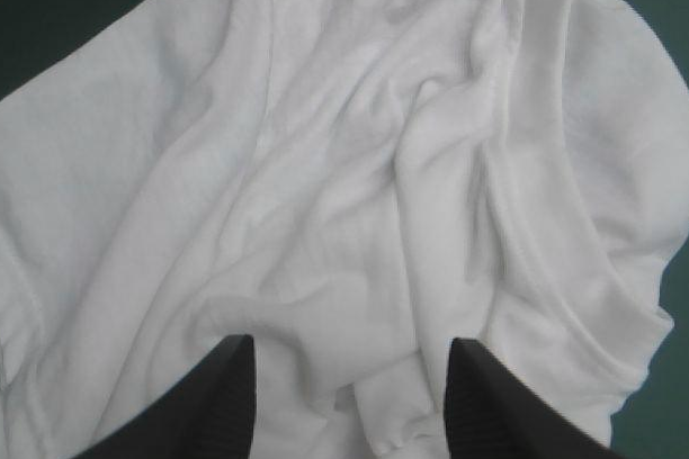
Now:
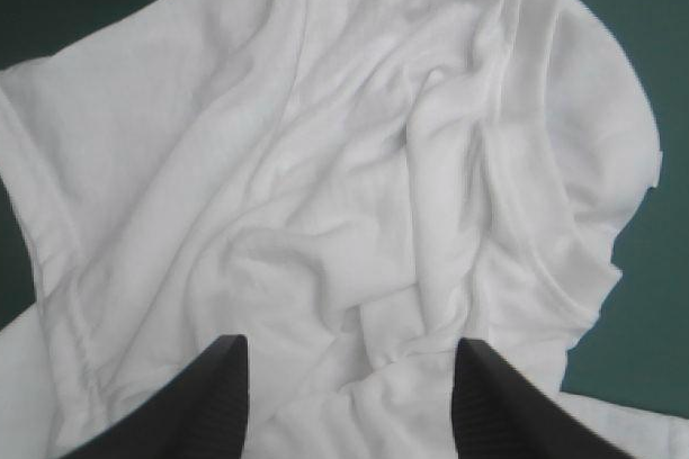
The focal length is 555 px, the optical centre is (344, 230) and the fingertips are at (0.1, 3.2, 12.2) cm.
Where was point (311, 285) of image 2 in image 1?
[291, 364]
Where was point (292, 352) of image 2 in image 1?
[274, 449]
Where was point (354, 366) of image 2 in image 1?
[353, 451]
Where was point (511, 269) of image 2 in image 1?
[535, 324]
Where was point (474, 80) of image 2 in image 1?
[475, 90]
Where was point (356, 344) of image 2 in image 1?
[353, 427]
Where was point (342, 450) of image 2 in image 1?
out of view
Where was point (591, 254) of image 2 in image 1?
[633, 300]
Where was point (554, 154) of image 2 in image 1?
[577, 178]
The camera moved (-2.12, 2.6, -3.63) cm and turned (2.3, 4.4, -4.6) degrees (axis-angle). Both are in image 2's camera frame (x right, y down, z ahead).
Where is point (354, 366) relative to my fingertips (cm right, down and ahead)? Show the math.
Same point in image 1: (353, 451)
Lens distortion: small
Corrected for the turn = (353, 451) rotated by (-2.3, -4.4, 4.6) degrees = (291, 476)
Parallax in y = 476 - 366 = 110 px
Pixels from centre = 476 - 230 = 246 px
Depth = (focal length * move down - pixels from centre * move ahead) / parallax = (555 * 2.6 - 246 * (-3.63)) / 110 = (1443 - (-892.98)) / 110 = 2335.98 / 110 = 21.2 cm
Right of the camera = (x - centre x) * depth / focal length = (354 - 344) * 21.2 / 555 = 0.4 cm
Down from the camera = (y - centre y) * depth / focal length = (366 - 230) * 21.2 / 555 = 5.2 cm
From the fingertips = (right, down, depth) - fingertips = (0.4, 5.2, 21.2) - (0.1, 3.2, 12.2) = (0.3, 2.0, 9.0) cm
Between the fingers? no
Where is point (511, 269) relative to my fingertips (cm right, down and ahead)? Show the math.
Same point in image 1: (535, 324)
Lens distortion: small
Corrected for the turn = (535, 324) rotated by (-2.3, -4.4, 4.6) degrees = (481, 358)
Parallax in y = 358 - 269 = 89 px
Pixels from centre = 358 - 230 = 128 px
Depth = (focal length * move down - pixels from centre * move ahead) / parallax = (555 * 2.6 - 128 * (-3.63)) / 89 = (1443 - (-464.64)) / 89 = 1907.64 / 89 = 21.4 cm
Right of the camera = (x - centre x) * depth / focal length = (511 - 344) * 21.4 / 555 = 6.4 cm
Down from the camera = (y - centre y) * depth / focal length = (269 - 230) * 21.4 / 555 = 1.5 cm
From the fingertips = (right, down, depth) - fingertips = (6.4, 1.5, 21.4) - (0.1, 3.2, 12.2) = (6.3, -1.7, 9.2) cm
Between the fingers? no
